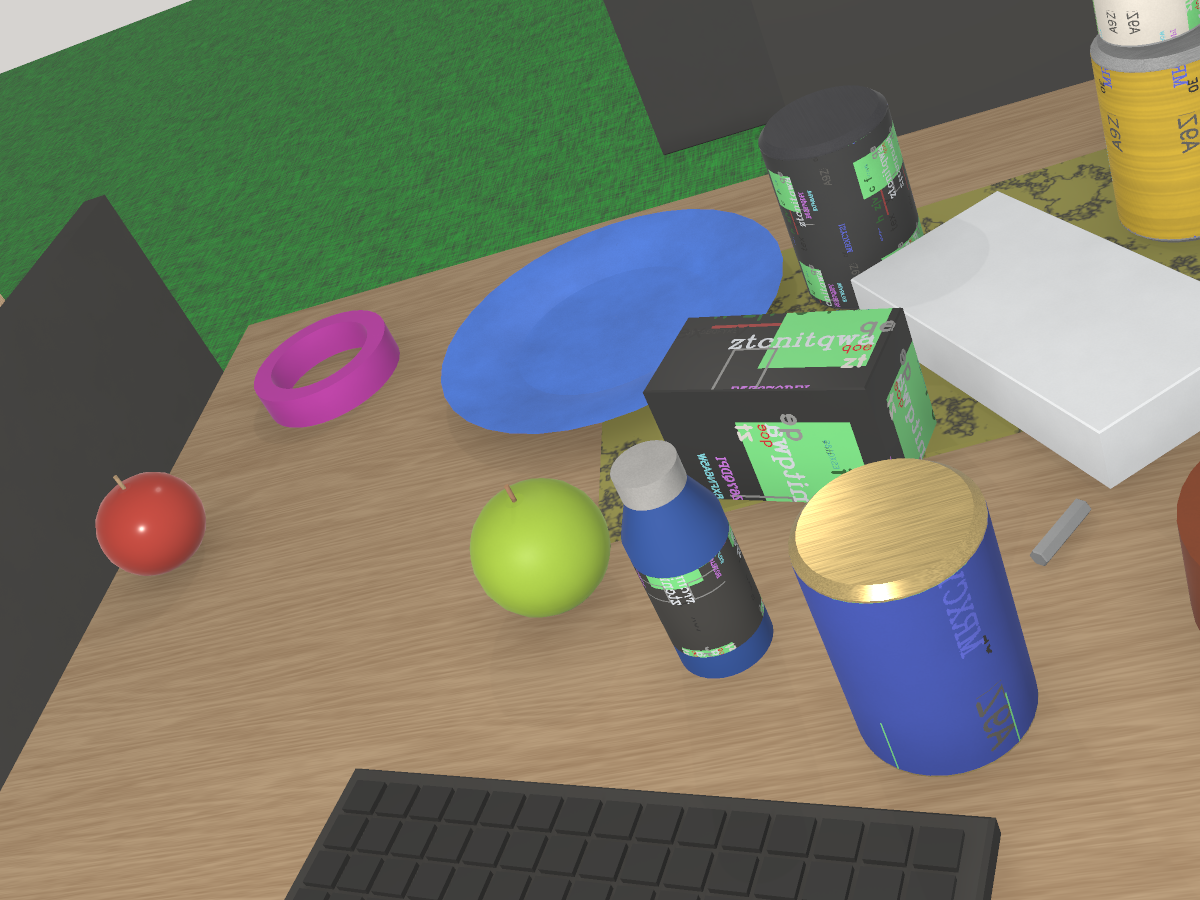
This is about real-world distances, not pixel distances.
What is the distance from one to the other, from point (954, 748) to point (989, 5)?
5.694 ft

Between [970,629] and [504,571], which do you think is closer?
[970,629]

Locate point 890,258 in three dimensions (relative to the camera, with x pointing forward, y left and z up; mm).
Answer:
(761, -163, 107)

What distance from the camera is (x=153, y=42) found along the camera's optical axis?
201.75 inches

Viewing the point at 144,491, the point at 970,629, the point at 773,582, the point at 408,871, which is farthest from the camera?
the point at 144,491

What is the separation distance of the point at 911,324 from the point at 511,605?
0.844 ft

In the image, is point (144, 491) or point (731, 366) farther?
point (144, 491)

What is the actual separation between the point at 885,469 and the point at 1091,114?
0.466 meters

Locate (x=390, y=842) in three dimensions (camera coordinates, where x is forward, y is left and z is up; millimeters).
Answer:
(596, 92, -173)

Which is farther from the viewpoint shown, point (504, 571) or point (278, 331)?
point (278, 331)

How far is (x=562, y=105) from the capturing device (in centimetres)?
313.1

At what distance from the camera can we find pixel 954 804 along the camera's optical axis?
52.5 centimetres

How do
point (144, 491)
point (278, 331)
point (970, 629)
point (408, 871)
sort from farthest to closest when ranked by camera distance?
point (278, 331), point (144, 491), point (408, 871), point (970, 629)

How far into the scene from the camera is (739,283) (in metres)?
0.848

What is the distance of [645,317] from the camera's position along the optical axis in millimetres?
872

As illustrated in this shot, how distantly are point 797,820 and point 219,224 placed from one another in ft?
10.199

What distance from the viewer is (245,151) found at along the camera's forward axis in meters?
3.733

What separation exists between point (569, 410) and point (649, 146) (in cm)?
207.1

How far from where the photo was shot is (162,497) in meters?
0.833

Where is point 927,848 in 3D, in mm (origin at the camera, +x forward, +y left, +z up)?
(495, -120, -145)

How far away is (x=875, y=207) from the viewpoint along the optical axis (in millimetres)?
754

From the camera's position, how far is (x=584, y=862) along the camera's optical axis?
0.548m

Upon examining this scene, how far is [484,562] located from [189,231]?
2.982m
